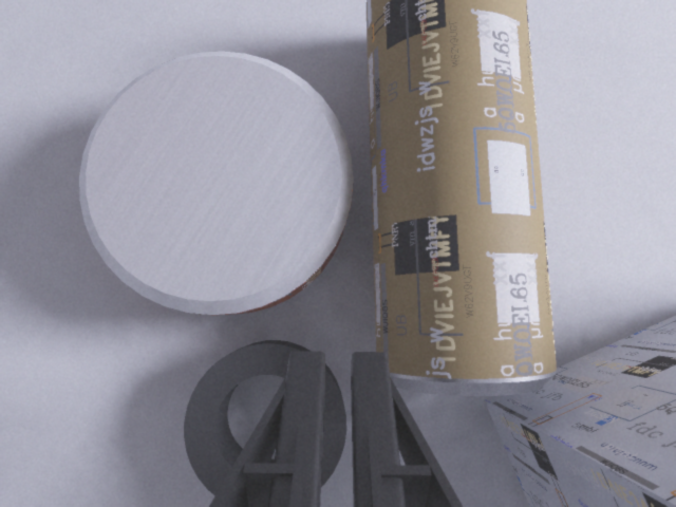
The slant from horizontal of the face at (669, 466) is 90 deg.
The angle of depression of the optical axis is 82 deg.
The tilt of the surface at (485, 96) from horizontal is 6 deg.
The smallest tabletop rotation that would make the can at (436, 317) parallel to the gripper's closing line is 88 deg.
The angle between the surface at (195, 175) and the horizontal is 0 deg.
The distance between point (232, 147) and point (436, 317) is 3.1 in.
